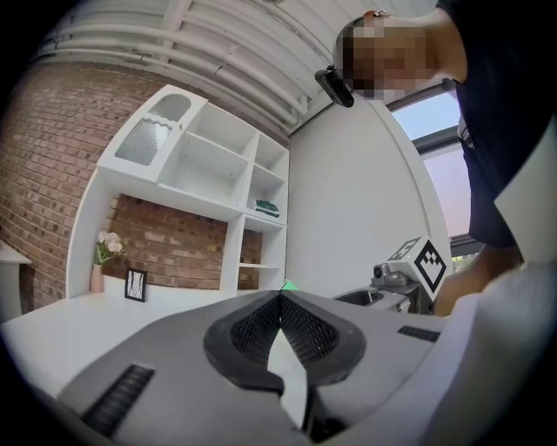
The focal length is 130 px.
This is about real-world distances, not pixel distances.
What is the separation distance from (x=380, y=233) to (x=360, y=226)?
0.14m

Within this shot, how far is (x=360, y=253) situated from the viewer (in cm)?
74.8

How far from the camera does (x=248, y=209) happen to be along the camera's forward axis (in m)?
0.69

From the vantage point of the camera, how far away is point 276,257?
2.699 ft

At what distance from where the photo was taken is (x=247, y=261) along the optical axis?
3.152 ft

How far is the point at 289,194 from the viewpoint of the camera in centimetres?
143.4

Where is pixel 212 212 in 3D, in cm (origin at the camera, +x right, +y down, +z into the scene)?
(-37.7, -5.5, 69.4)

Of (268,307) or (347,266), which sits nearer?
(268,307)

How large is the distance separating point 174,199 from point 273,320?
70.0 cm

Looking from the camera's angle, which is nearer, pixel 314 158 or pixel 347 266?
pixel 347 266

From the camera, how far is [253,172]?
860mm

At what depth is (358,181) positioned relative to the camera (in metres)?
0.87

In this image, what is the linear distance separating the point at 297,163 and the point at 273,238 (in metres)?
1.03

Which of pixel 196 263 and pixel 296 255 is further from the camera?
pixel 296 255

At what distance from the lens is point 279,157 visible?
1105 millimetres

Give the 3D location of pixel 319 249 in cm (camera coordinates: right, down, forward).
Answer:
(31.2, 20.9, 98.5)

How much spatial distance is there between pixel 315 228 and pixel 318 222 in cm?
5.5
